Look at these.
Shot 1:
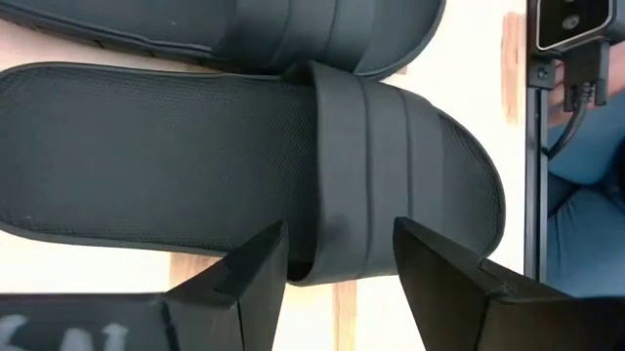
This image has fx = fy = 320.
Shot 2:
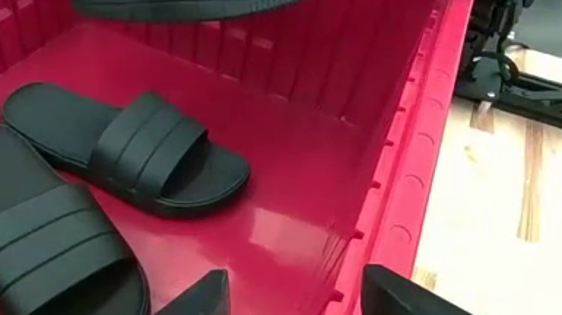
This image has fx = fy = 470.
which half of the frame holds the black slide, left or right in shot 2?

left

